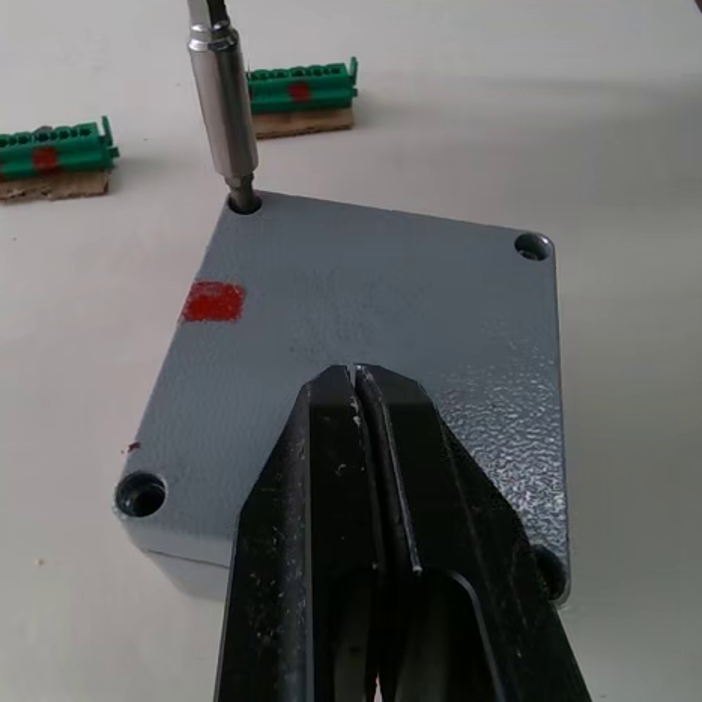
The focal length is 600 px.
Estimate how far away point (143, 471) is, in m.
0.100
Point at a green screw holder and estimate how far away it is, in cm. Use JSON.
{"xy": [304, 86], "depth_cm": 22.7}
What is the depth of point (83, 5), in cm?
28.5
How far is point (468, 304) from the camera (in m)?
0.120
